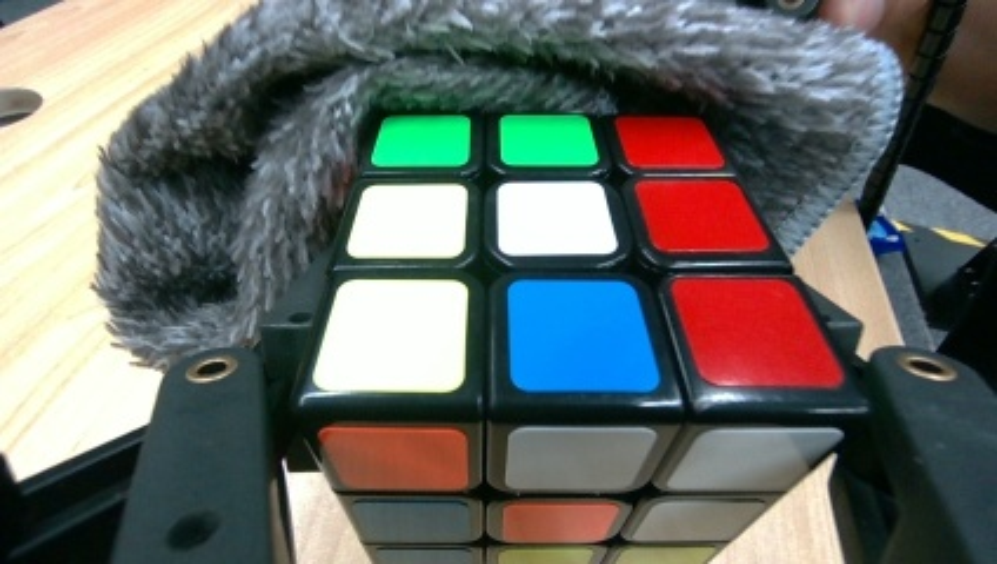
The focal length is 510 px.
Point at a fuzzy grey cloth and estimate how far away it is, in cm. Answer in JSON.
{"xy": [229, 156], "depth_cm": 12.4}
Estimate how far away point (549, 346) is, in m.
0.069
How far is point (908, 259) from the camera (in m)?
1.246
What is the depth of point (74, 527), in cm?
6.1
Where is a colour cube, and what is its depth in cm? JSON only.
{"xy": [577, 391], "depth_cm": 6.5}
